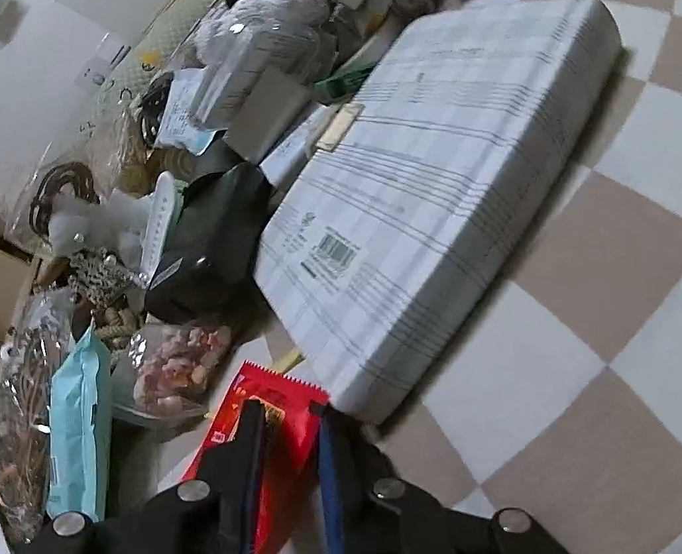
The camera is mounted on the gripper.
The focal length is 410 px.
How far back from the lens is the black bag at (213,246) in millimeters? 163 millimeters
From the camera, how far is the red snack packet at (276,451) in millimeters? 114 millimeters
which of the large plaid-printed box at (438,199) and the pale blue pouch at (80,431) does the camera see from farther away the pale blue pouch
Point (439,279) is it farther from camera than point (573,452)? yes
Which one's further back, point (458,34) or point (535,34)? point (458,34)
I'm wondering how far the red snack packet at (276,451) is from the pale blue pouch at (80,431). (in millimeters) 100 millimeters
Distance of point (323,366) from the lens in millimeters? 113 millimeters
What distance separates the large plaid-printed box at (438,199) from the black bag at (213,246) in millimeters? 96 millimeters
